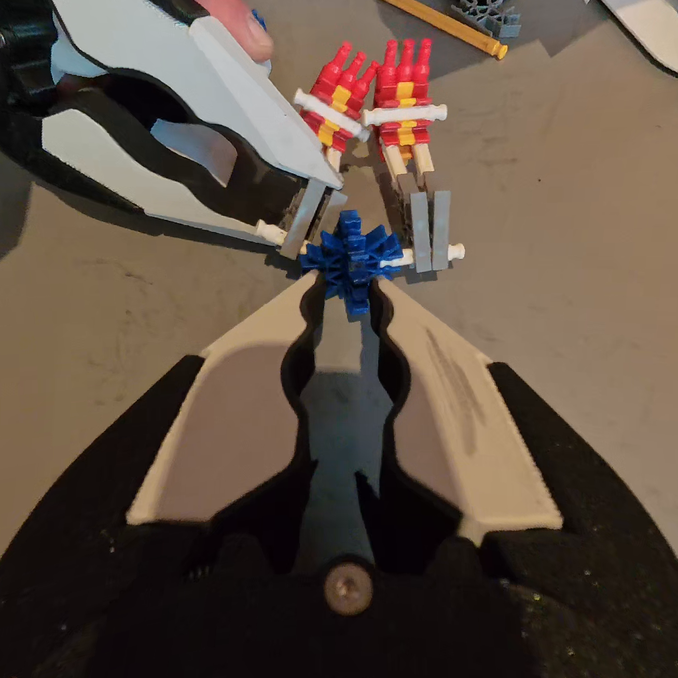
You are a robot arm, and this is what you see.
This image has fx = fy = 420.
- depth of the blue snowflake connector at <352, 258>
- 139 mm
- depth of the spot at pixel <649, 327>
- 156 mm
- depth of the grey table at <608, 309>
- 160 mm
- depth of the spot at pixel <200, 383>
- 89 mm
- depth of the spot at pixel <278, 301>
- 117 mm
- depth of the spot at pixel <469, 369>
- 92 mm
